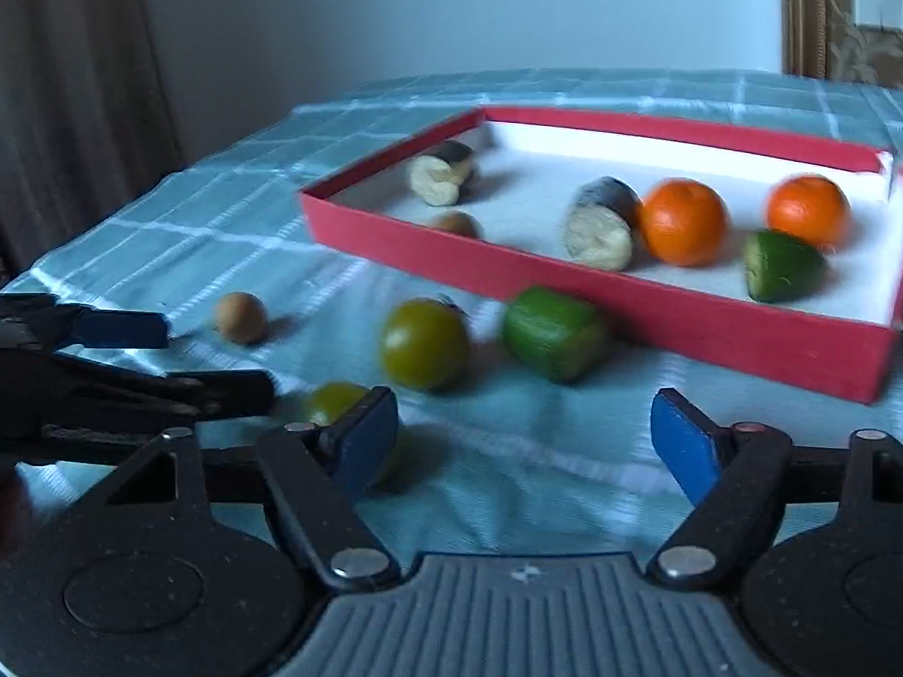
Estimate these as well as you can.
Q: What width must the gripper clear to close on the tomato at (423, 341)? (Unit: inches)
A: Looks like 1.4 inches.
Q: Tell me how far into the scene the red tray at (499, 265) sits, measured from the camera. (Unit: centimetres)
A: The camera is 23.8 centimetres from the red tray at (499, 265).
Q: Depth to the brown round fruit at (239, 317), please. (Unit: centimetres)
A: Roughly 24.1 centimetres from the viewpoint.
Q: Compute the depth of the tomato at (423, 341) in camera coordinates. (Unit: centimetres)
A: About 19.9 centimetres.
